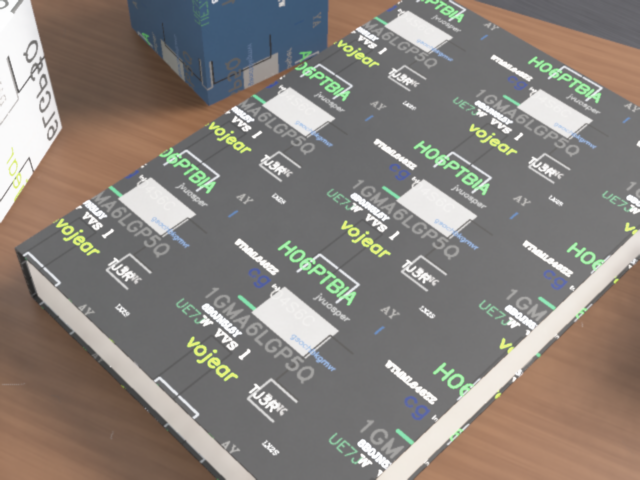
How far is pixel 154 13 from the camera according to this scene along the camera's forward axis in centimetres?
47.8

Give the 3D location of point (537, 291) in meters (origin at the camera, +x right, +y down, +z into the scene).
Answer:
(0.079, 0.019, 0.368)

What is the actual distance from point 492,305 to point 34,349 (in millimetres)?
174

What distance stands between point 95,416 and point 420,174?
0.514 ft

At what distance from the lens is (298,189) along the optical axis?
40.0 centimetres

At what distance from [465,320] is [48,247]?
0.515 ft

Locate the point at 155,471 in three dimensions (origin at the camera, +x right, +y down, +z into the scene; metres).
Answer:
(-0.058, 0.081, 0.355)

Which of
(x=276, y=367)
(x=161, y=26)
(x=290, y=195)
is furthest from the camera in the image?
(x=161, y=26)

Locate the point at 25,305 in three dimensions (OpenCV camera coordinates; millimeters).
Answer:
(-117, 26, 401)

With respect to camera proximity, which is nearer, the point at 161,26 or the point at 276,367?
the point at 276,367

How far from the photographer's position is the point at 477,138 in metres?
0.42

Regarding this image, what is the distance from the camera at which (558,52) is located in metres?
0.51

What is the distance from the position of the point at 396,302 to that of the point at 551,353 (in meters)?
0.07

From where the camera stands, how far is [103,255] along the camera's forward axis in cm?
37.7

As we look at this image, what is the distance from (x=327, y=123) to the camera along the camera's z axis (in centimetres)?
42.4

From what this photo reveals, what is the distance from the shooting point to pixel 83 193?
44.0 cm

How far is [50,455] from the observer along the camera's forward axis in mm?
359

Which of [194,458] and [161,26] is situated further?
[161,26]

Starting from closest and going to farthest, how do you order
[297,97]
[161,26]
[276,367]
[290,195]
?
[276,367] < [290,195] < [297,97] < [161,26]

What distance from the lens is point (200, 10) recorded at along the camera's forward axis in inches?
17.07

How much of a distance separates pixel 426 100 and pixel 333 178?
6.2 cm

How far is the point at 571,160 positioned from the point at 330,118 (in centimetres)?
10.1

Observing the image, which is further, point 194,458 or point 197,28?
point 197,28
